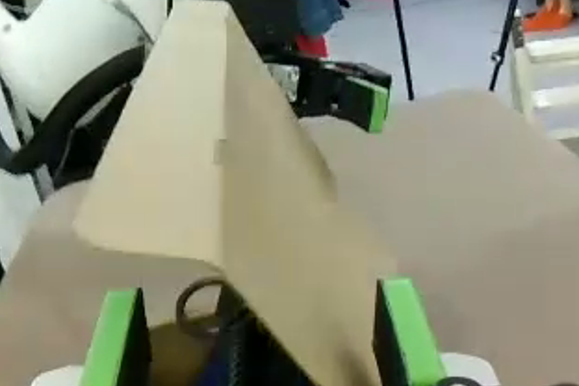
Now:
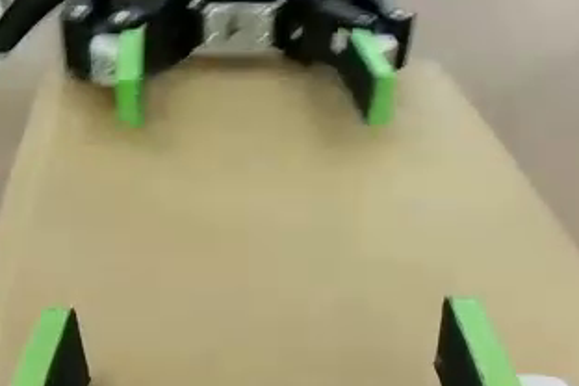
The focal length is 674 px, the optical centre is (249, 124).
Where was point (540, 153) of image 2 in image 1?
[499, 323]
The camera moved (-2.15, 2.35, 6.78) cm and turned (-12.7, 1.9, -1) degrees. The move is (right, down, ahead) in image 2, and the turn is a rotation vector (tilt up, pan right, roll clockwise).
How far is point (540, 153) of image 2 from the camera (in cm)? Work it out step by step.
Same point in image 1: (499, 323)
Lens distortion: too large to triangulate
Estimated depth ~ 38.1 cm
